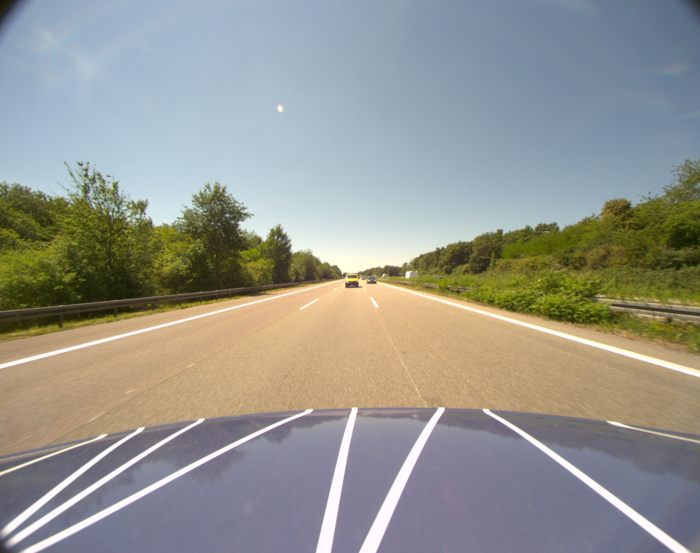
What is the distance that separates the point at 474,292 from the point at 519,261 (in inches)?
1758

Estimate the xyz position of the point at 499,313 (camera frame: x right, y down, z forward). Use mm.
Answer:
(6154, 1520, 10372)

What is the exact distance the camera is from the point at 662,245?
2535cm

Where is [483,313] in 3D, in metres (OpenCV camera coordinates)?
(5.56, 1.55, 10.46)

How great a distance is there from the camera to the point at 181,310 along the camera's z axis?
13.9 metres

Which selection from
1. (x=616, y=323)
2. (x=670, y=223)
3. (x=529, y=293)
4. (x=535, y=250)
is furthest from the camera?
(x=535, y=250)

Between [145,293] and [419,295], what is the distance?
1843cm

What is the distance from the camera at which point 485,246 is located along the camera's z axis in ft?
214

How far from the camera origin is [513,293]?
11.6 metres

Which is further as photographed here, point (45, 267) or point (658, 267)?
point (658, 267)

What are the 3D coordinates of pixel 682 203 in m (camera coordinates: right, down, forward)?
(32.73, -7.16, 24.60)

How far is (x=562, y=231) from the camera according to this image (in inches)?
2052

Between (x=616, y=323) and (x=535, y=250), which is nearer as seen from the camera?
(x=616, y=323)

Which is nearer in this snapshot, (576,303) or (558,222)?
(576,303)

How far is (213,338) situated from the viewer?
7.41 m

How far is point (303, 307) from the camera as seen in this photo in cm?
1404

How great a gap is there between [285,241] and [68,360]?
4350 centimetres

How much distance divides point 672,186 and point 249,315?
4359cm

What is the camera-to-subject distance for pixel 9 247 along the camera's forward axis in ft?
66.6

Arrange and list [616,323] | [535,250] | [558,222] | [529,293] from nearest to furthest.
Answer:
1. [616,323]
2. [529,293]
3. [535,250]
4. [558,222]

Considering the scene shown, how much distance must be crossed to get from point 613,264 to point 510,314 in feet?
106

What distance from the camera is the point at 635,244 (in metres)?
28.2

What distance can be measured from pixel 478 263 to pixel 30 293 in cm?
6939
